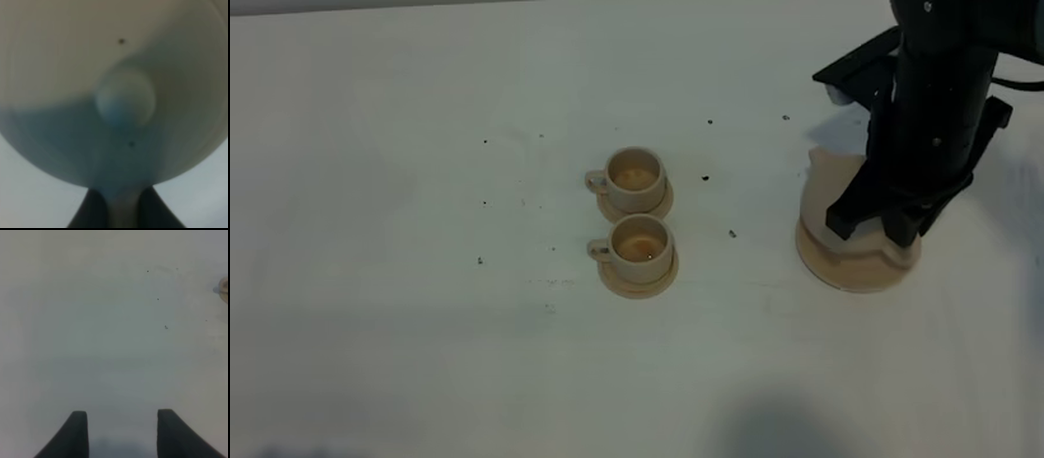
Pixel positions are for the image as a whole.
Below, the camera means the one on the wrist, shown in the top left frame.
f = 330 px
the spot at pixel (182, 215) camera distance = 23.1 cm
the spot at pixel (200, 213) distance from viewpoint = 23.1 cm
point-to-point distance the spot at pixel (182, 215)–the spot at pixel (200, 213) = 1.2 cm
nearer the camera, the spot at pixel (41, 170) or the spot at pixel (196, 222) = the spot at pixel (41, 170)
